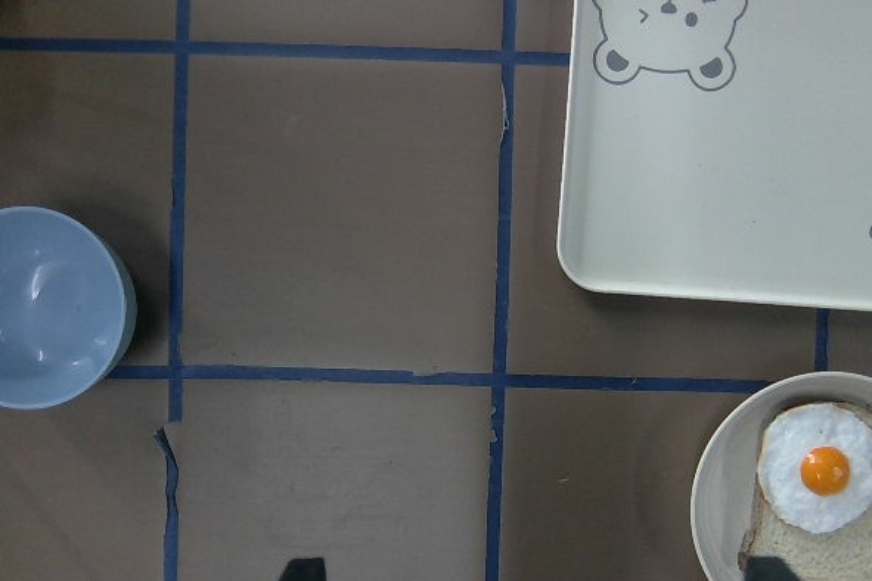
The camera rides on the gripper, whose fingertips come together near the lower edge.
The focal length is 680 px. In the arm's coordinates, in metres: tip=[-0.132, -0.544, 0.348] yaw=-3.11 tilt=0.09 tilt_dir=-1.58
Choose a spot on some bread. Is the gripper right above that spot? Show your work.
Bread: pixel (850, 559)
Spot straight below the gripper: (491, 397)
Error right in the picture ≈ 0.259 m
Error up in the picture ≈ -0.119 m
Picture right, in the arm's axes = (cos(yaw), sin(yaw)) = (cos(-3.11), sin(-3.11)) = (-1.000, -0.032)
Picture up, in the arm's axes = (-sin(yaw), cos(yaw)) = (0.032, -1.000)
Move = error right × picture right + error up × picture up = 0.259 × (-1.000, -0.032) + (-0.119) × (0.032, -1.000) = (-0.263, 0.111) m
New position = tip + move = (-0.132, -0.544) + (-0.263, 0.111) = (-0.395, -0.433) m
Distance to move = √((-0.263)² + 0.111²) = 0.285 m
Lined up (within 0.02 m)? 0.285 ≥ 0.02, so no
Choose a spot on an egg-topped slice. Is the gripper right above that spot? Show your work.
Egg-topped slice: pixel (821, 460)
Spot straight below the gripper: (491, 397)
Error right in the picture ≈ 0.231 m
Error up in the picture ≈ -0.043 m
Picture right, in the arm's axes = (cos(yaw), sin(yaw)) = (cos(-3.11), sin(-3.11)) = (-1.000, -0.032)
Picture up, in the arm's axes = (-sin(yaw), cos(yaw)) = (0.032, -1.000)
Move = error right × picture right + error up × picture up = 0.231 × (-1.000, -0.032) + (-0.043) × (0.032, -1.000) = (-0.232, 0.036) m
New position = tip + move = (-0.132, -0.544) + (-0.232, 0.036) = (-0.364, -0.508) m
Distance to move = √((-0.232)² + 0.036²) = 0.235 m
Lined up (within 0.02 m)? 0.235 ≥ 0.02, so no
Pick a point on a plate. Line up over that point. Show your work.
Plate: pixel (723, 488)
Spot straight below the gripper: (491, 397)
Error right in the picture ≈ 0.171 m
Error up in the picture ≈ -0.068 m
Picture right, in the arm's axes = (cos(yaw), sin(yaw)) = (cos(-3.11), sin(-3.11)) = (-1.000, -0.032)
Picture up, in the arm's axes = (-sin(yaw), cos(yaw)) = (0.032, -1.000)
Move = error right × picture right + error up × picture up = 0.171 × (-1.000, -0.032) + (-0.068) × (0.032, -1.000) = (-0.173, 0.063) m
New position = tip + move = (-0.132, -0.544) + (-0.173, 0.063) = (-0.305, -0.481) m
Distance to move = √((-0.173)² + 0.063²) = 0.184 m
Lined up to begin with (within 0.02 m)? 0.184 ≥ 0.02, so no
